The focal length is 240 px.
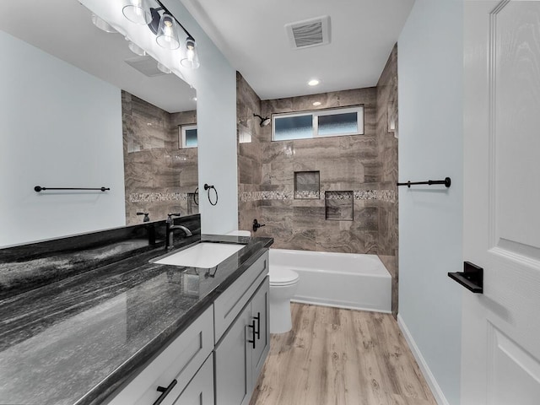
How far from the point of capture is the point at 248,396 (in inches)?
51.2

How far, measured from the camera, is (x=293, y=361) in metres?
1.79

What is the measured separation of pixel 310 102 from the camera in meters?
3.47

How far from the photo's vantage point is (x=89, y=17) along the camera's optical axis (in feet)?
3.63

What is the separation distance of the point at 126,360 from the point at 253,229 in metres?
2.81

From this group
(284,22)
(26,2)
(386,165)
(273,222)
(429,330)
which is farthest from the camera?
(273,222)

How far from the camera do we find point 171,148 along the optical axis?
166cm

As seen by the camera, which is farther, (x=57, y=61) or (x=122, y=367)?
(x=57, y=61)

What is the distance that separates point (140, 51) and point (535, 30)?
5.38 feet

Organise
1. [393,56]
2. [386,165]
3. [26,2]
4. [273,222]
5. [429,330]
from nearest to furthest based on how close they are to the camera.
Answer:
[26,2] → [429,330] → [393,56] → [386,165] → [273,222]

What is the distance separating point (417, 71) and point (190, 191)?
187cm

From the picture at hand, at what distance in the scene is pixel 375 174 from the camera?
3232 mm

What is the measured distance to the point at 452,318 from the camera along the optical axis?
1.26m

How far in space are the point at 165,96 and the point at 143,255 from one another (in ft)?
3.36

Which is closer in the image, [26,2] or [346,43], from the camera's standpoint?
[26,2]

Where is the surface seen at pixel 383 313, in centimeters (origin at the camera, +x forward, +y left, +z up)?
(247, -116, -113)

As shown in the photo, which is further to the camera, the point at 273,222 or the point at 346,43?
the point at 273,222

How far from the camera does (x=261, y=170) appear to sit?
12.1 feet

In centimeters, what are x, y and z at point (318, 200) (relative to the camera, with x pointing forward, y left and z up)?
(350, -70, 3)

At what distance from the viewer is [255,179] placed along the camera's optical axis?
3.42m

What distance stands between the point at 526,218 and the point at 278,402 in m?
1.56

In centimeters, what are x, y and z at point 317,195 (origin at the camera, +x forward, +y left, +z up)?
(351, -69, 10)

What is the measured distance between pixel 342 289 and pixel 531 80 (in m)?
2.44
